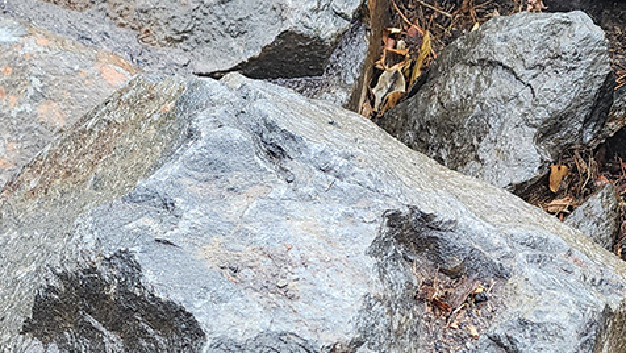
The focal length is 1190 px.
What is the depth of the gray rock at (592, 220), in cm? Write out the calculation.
Edge pixels: (614, 185), (583, 234)
True size ≈ 11.8 cm
Size in the image = √((614 − 583)² + (234 − 185)²) = 58 px
Distance = focal length × true size / size in the image = 1190 × 11.8 / 58 = 242.1 cm
